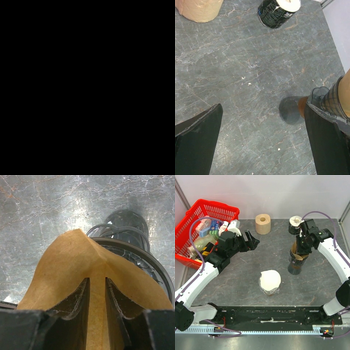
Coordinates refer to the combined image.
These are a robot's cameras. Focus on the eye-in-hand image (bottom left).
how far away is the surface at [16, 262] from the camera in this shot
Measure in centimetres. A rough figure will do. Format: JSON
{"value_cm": 41}
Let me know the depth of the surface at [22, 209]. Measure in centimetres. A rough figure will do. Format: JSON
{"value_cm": 34}
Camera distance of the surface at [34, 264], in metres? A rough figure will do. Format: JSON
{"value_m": 0.39}
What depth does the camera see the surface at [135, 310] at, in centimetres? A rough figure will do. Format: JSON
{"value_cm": 7}
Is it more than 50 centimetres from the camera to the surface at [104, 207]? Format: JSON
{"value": false}
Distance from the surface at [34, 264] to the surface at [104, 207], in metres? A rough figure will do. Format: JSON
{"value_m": 0.22}
